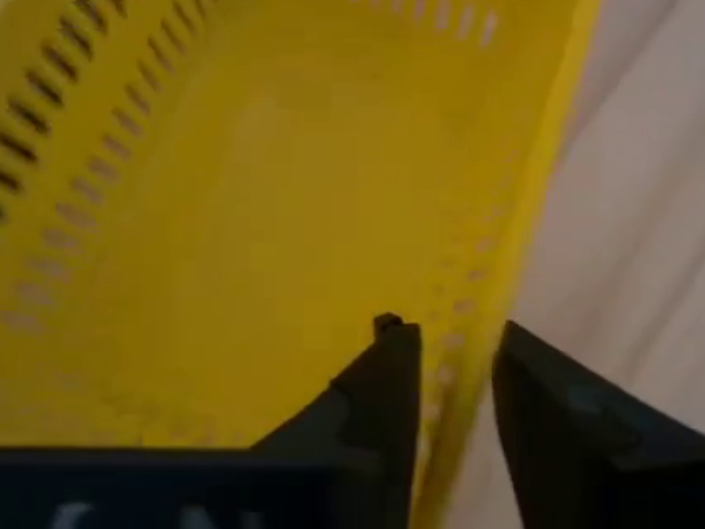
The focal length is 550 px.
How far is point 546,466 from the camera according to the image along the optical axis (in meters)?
0.074

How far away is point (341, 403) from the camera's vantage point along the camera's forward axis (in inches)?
2.76

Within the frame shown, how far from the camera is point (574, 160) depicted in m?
0.159

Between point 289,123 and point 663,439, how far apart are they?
5.18 inches

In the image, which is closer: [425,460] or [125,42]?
[425,460]

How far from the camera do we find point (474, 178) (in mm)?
146

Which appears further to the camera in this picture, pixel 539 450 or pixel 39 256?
pixel 39 256

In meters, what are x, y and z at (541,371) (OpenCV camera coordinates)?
(0.028, 0.016, 0.079)

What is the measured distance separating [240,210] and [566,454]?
11.8 cm

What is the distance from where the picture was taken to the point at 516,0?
13.6cm

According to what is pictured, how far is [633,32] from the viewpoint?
6.27 inches

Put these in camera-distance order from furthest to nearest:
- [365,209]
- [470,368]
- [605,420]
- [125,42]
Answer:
[365,209] → [125,42] → [470,368] → [605,420]

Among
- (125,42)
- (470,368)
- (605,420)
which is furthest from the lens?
(125,42)

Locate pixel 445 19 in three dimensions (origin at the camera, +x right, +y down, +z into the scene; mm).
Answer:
(27, -70, 152)

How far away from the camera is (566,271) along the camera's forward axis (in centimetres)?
15.8

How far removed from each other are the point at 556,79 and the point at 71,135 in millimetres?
110

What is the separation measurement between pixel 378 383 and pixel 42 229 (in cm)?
10.1

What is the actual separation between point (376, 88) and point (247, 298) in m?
0.072

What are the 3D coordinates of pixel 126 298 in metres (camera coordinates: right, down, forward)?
(-0.062, 0.009, 0.158)

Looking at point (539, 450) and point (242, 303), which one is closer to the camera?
point (539, 450)

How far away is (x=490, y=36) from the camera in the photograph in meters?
0.149

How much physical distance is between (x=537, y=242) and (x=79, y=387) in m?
0.131

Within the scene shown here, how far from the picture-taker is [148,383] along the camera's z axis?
158mm
